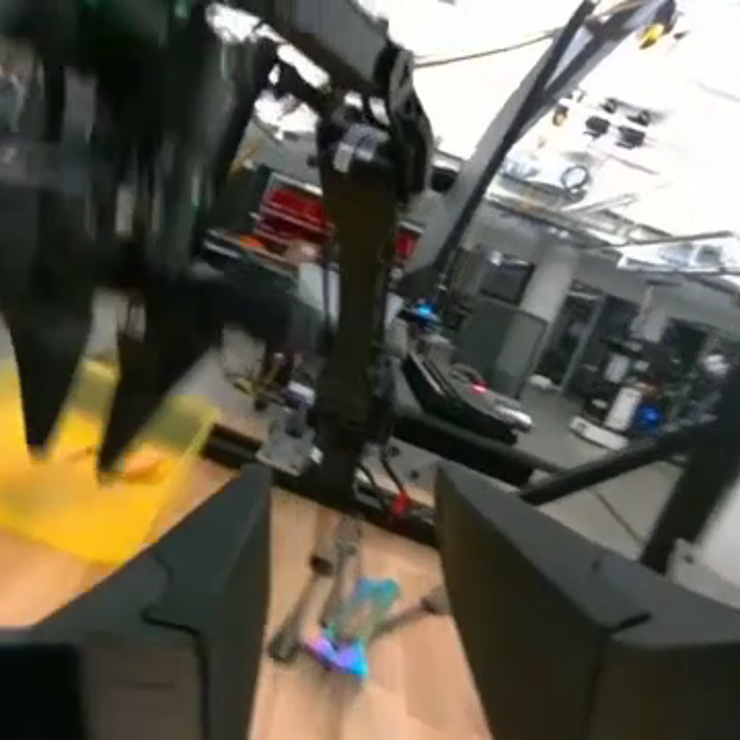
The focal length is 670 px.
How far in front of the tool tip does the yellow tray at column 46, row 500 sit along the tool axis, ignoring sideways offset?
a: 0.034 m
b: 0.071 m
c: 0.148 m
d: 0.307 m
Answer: d
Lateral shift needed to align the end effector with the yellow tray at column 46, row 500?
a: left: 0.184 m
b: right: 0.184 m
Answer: a
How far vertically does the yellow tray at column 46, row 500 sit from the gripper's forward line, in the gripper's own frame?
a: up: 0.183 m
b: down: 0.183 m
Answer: b
